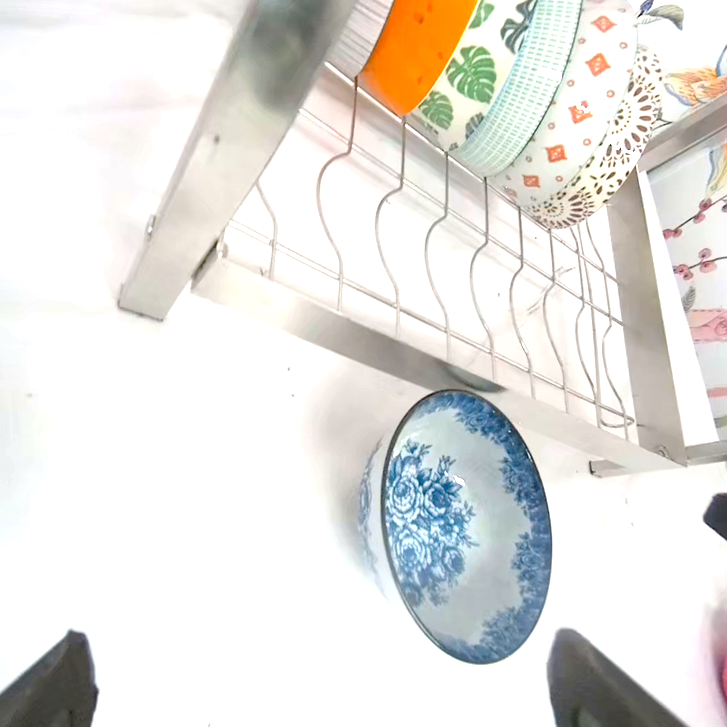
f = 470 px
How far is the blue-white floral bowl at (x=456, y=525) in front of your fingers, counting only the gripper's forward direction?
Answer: 15.0cm
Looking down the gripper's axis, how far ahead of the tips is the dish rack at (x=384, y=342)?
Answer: 13.0cm
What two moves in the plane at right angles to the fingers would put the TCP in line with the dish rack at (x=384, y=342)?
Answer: right by 2.9cm; up by 1.5cm
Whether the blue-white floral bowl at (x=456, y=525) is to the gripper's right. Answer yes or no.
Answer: yes
